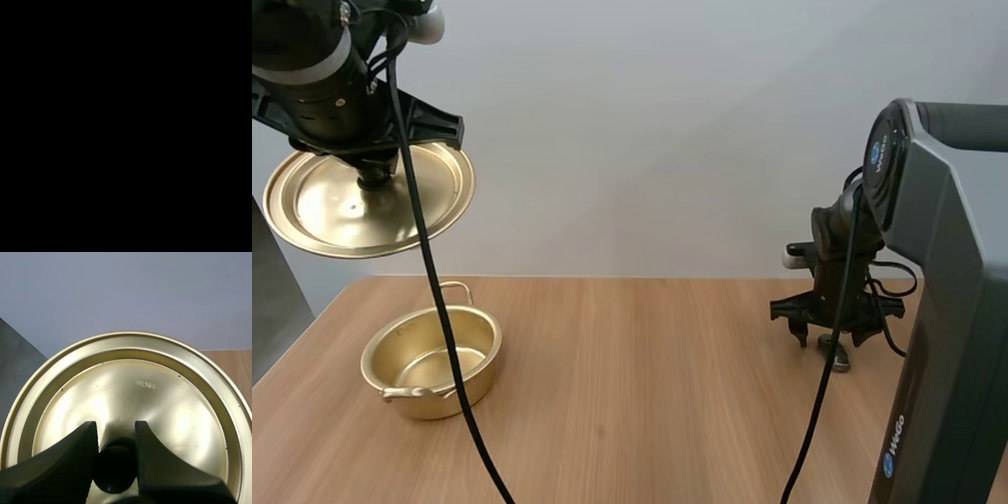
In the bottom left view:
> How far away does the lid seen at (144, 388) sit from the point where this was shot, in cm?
Approximately 14.9cm.
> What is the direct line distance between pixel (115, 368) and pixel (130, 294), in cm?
The distance is about 26.2cm.
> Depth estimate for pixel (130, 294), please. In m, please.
0.374m, roughly.
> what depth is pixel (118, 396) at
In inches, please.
It's 5.9in away.
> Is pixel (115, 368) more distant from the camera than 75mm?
Yep
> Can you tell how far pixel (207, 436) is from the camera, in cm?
Somewhere near 13.5cm.
